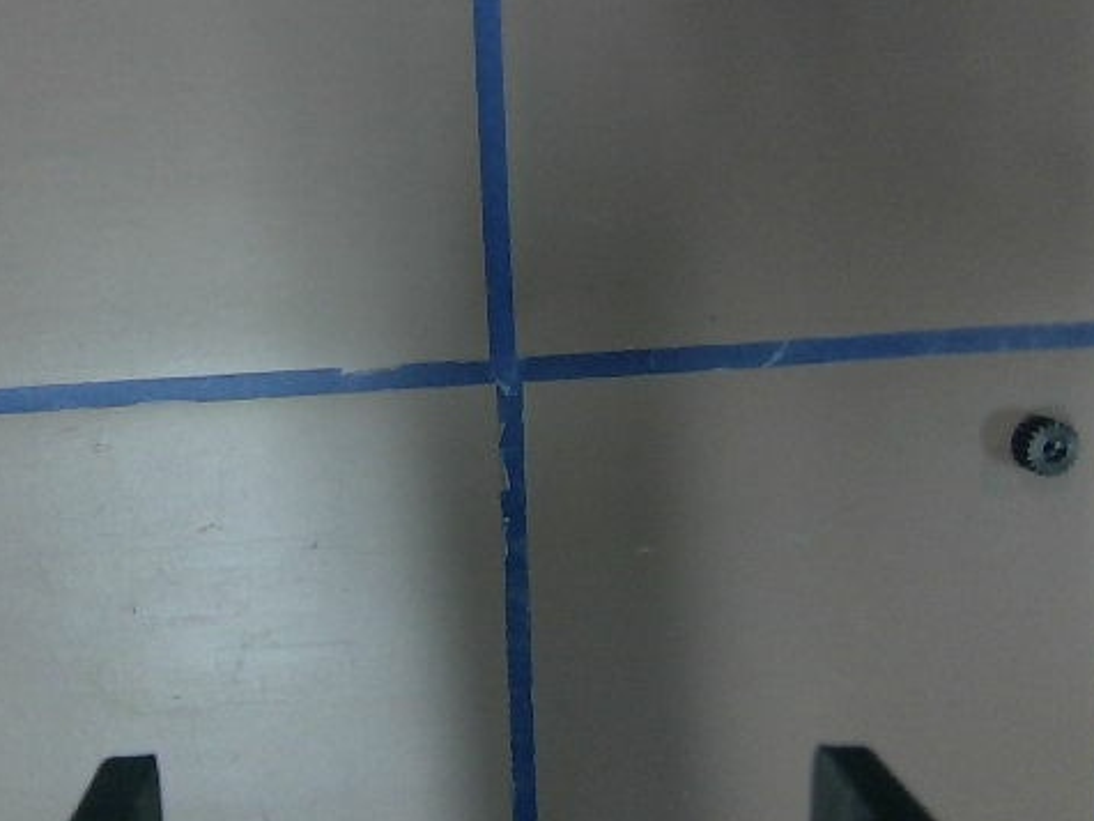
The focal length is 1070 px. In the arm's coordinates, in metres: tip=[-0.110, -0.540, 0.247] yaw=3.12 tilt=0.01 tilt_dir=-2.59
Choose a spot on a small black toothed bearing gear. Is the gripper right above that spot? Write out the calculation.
Small black toothed bearing gear: at (1046, 444)
Spot straight below the gripper: (428, 467)
Gap right in the picture ≈ 0.238 m
Gap up in the picture ≈ 0.004 m
Picture right, in the arm's axes = (cos(yaw), sin(yaw)) = (cos(3.12), sin(3.12)) = (-1.000, 0.022)
Picture up, in the arm's axes = (-sin(yaw), cos(yaw)) = (-0.022, -1.000)
Move = gap right × picture right + gap up × picture up = 0.238 × (-1.000, 0.022) + 0.004 × (-0.022, -1.000) = (-0.238, 0.001) m
Target = tip + move = (-0.110, -0.540) + (-0.238, 0.001) = (-0.348, -0.539) m
Distance to move = √((-0.238)² + 0.001²) = 0.238 m
Lined up (within 0.02 m)? 0.238 ≥ 0.02, so no
